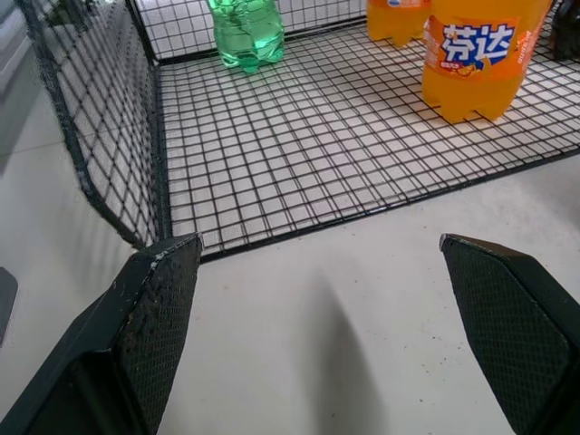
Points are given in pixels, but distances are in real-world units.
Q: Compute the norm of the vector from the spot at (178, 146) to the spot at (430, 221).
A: 6.7 inches
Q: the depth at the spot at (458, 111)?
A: 8.8 inches
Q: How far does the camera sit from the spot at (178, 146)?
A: 9.7 inches
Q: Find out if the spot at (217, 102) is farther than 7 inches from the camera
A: yes
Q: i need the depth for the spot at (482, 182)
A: 7.6 inches
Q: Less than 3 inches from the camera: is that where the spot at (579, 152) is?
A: no
